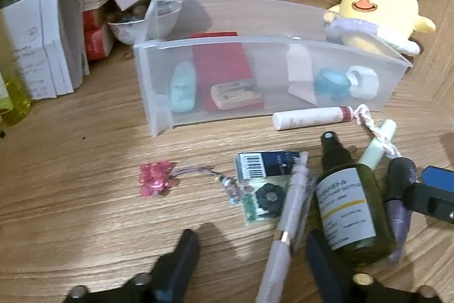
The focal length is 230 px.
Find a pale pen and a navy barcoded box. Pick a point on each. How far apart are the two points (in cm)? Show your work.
Pale pen: pixel (280, 252), depth ~ 10.8 cm
Navy barcoded box: pixel (268, 164), depth ~ 15.9 cm
Difference in the image plane ~ 4.5 cm
Depth difference = 15.9 - 10.8 = 5.1 cm
Total distance = sqrt(difference in the image plane**2 + depth difference**2) = sqrt(4.5**2 + 5.1**2) = 6.8 cm
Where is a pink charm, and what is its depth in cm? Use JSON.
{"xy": [156, 177], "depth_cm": 14.5}
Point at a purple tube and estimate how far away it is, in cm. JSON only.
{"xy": [398, 204], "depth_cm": 13.2}
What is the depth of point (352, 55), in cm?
16.2
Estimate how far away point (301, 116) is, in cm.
18.9
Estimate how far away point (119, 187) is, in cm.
14.0
